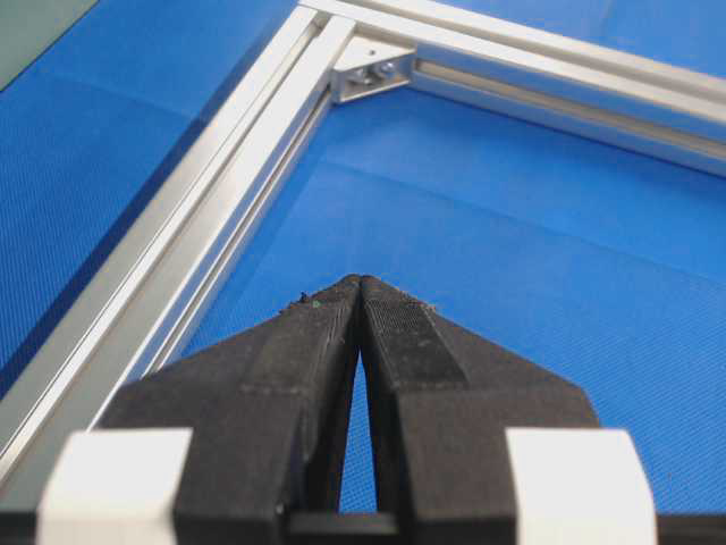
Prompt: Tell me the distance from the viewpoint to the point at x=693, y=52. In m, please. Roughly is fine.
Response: The camera is 0.38 m from the point at x=693, y=52.

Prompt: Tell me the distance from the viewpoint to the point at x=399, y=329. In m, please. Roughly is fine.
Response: The camera is 0.11 m from the point at x=399, y=329.

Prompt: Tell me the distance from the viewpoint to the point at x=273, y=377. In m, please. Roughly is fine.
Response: The camera is 0.08 m from the point at x=273, y=377.

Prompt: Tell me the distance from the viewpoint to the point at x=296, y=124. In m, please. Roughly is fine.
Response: The camera is 0.29 m from the point at x=296, y=124.

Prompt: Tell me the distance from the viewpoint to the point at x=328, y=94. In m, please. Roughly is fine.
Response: The camera is 0.32 m from the point at x=328, y=94.

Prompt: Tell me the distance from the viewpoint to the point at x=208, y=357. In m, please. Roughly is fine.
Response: The camera is 0.09 m from the point at x=208, y=357.

